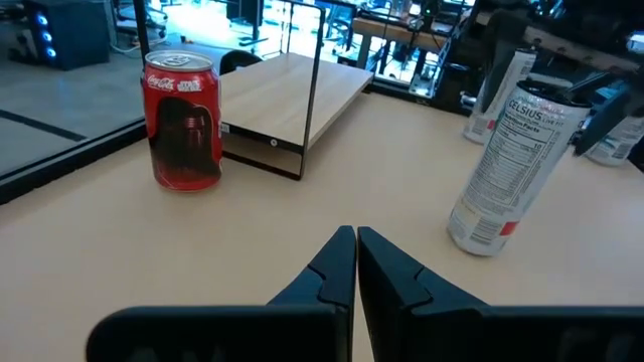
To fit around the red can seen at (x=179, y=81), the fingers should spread 6.0 centimeters.
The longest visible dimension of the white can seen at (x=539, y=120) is 15.4 centimeters.
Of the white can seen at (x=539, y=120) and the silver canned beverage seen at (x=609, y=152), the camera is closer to the white can.
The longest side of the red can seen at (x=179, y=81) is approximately 12.6 centimeters.
